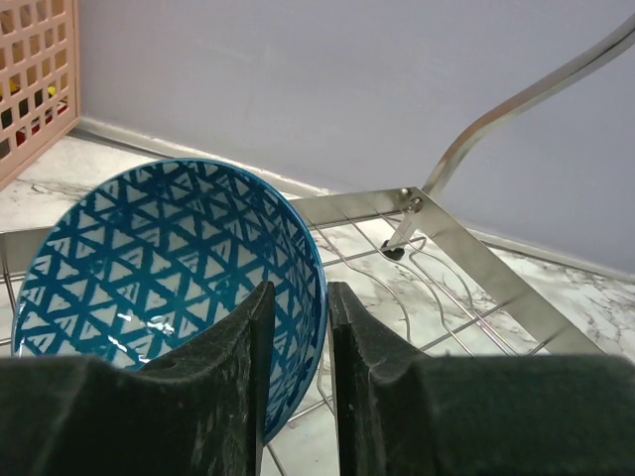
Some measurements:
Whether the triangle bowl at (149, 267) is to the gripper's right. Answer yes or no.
No.

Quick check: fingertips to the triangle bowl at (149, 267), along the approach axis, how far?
Roughly 2.2 centimeters.

